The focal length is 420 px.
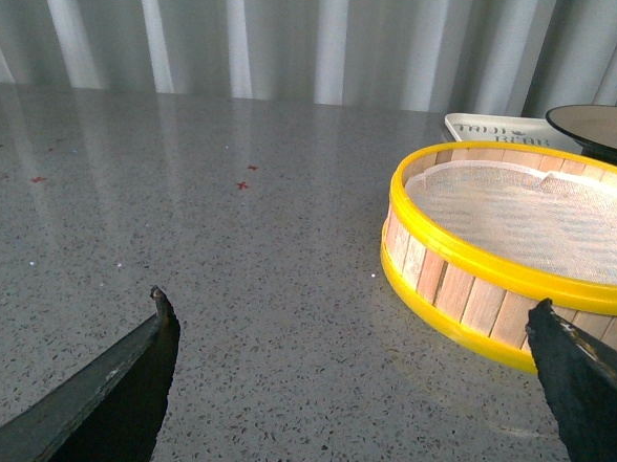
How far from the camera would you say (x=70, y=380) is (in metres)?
0.073

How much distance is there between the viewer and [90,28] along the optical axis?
2.299 feet

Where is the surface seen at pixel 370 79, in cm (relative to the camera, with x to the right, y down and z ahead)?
(10.6, -25.9, 71.3)

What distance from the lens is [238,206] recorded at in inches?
15.80

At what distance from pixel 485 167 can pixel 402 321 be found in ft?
0.652

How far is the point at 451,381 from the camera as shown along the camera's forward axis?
232 millimetres

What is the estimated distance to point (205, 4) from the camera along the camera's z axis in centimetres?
67.7

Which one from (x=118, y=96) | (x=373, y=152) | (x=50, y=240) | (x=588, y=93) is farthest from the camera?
(x=118, y=96)

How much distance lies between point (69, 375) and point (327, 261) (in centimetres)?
18.6

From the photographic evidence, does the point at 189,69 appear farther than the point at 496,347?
Yes

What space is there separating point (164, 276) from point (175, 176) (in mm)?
181

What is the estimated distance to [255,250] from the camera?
33.7 cm

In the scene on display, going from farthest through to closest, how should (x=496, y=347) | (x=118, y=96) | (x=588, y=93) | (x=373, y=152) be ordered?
(x=118, y=96) → (x=588, y=93) → (x=373, y=152) → (x=496, y=347)

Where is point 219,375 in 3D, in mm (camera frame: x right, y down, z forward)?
(-49, 80, 230)

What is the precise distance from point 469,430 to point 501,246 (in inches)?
5.72

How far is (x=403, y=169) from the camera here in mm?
329

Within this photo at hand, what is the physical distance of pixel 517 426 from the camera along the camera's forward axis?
0.688 feet

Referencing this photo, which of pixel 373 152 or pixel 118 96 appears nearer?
pixel 373 152

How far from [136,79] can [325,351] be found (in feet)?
2.286

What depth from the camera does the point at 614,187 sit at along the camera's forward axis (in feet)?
1.155

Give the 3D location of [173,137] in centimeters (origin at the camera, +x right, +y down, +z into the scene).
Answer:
(-18.1, -12.5, 56.4)

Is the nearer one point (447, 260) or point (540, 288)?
point (540, 288)

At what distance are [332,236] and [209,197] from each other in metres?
0.135
